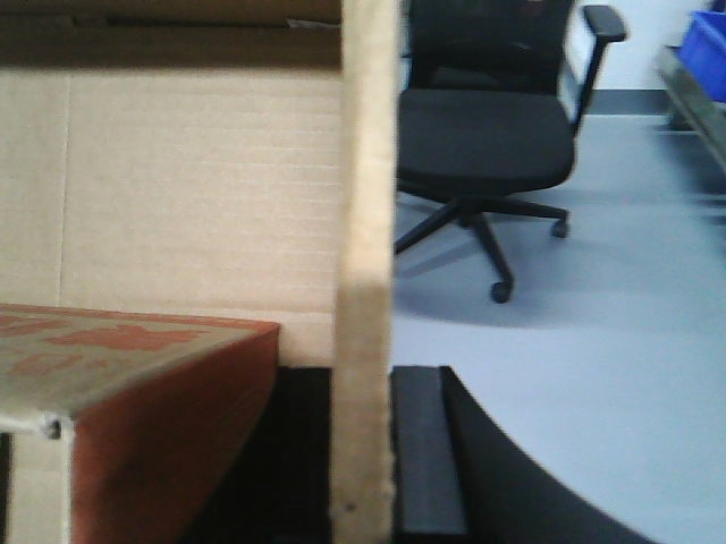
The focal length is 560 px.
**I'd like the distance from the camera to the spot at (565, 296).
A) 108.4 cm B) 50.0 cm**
A

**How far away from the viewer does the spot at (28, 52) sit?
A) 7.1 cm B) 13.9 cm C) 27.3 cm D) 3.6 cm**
C

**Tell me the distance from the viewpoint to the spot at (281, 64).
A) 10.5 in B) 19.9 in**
A

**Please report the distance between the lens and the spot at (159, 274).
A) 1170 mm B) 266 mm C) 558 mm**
B

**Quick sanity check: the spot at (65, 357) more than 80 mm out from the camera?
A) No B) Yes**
B

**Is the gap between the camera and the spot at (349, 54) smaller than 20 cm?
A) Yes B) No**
A

